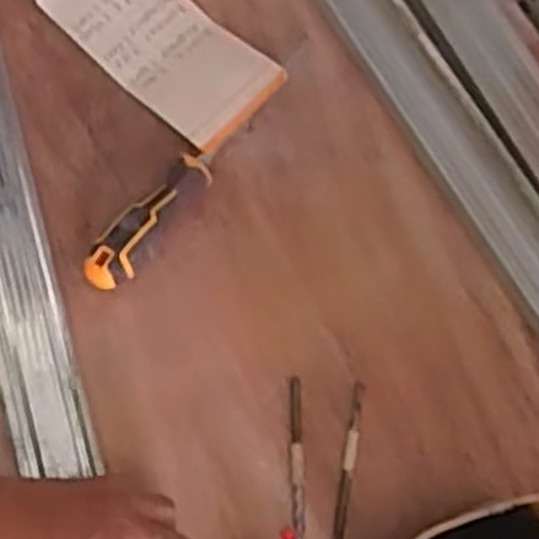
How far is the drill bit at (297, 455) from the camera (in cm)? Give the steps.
Edge pixels: (294, 376), (297, 535)
Real span: about 10.0 cm
Span in pixels = sqrt((297 - 294)^2 + (535 - 376)^2) = 159 px
Focal length: about 890 px
Distance = focal length * real span / span in pixels = 890 * 10.0 / 159 = 56.0 cm
